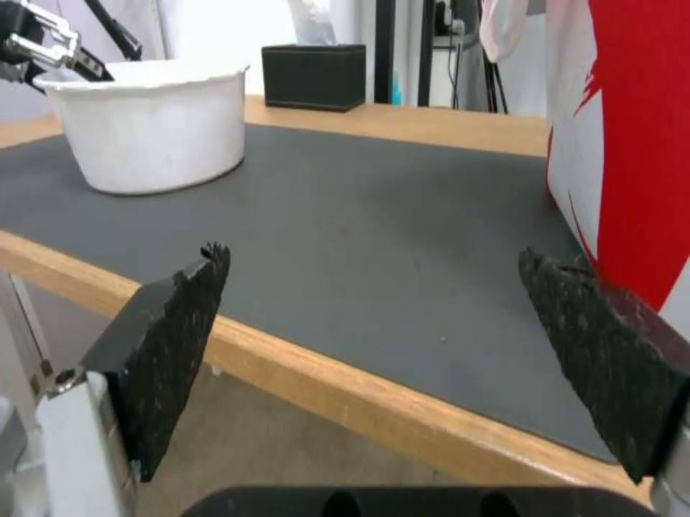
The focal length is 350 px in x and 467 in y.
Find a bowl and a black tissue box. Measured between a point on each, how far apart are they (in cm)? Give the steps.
Bowl: pixel (159, 128), depth ≈ 36.2 cm
Black tissue box: pixel (313, 77), depth ≈ 73.3 cm
Offset across the image ≈ 22.2 cm
Depth offset = 73.3 - 36.2 = 37.1 cm
Distance = √(offset across the image² + depth offset²) = √(22.2² + 37.1²) = 43.2 cm
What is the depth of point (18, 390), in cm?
93.9
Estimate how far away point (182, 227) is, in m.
0.361
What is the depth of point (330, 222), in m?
0.359
